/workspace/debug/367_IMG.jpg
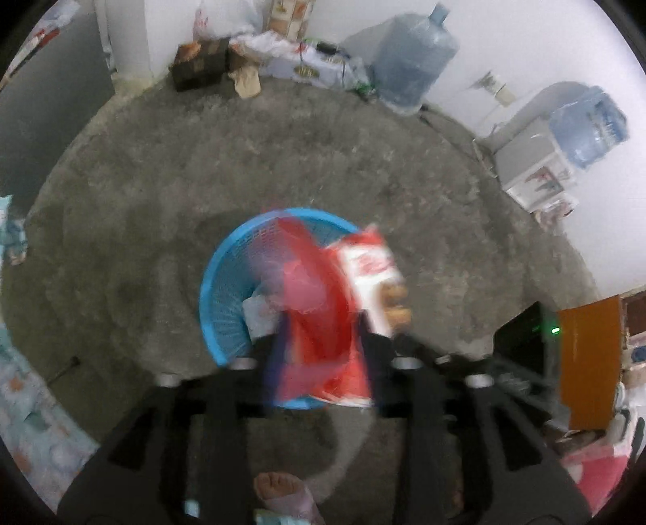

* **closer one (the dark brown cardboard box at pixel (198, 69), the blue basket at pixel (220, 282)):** The blue basket
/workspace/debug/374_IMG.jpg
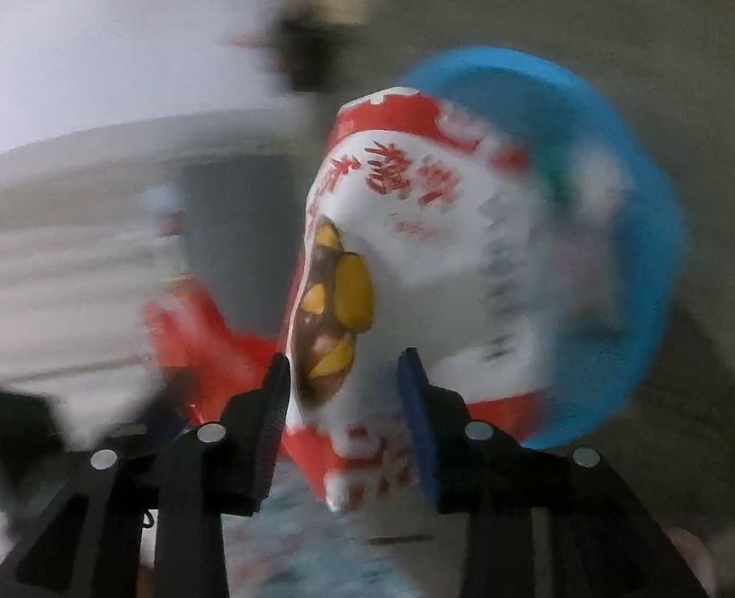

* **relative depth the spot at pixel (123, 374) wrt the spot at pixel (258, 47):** 20.2 cm
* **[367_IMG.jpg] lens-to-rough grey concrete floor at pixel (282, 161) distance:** 59.9 cm
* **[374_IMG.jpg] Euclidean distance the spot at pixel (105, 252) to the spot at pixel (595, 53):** 149.2 cm
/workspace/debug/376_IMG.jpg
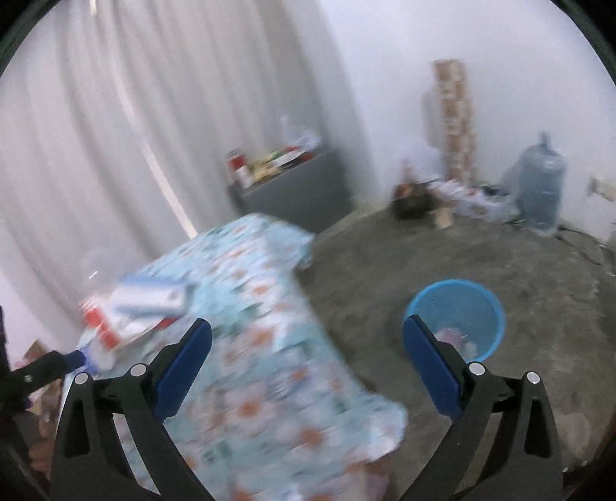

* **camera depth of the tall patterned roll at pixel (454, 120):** 89.9 cm
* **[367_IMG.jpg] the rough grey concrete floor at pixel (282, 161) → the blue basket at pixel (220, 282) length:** 41.4 cm
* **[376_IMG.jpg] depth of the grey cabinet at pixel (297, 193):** 114.6 cm
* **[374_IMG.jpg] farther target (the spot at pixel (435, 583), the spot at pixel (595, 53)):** The spot at pixel (435, 583)
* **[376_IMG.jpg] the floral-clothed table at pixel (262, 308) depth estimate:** 31.8 cm
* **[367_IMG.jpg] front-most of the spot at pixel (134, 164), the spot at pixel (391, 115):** The spot at pixel (134, 164)
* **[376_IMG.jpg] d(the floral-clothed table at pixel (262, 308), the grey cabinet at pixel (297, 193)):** 91.1 cm
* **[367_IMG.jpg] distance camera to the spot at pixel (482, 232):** 74.6 cm
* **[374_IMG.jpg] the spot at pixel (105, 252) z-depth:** 112.2 cm
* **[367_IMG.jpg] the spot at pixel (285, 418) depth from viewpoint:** 42.3 cm
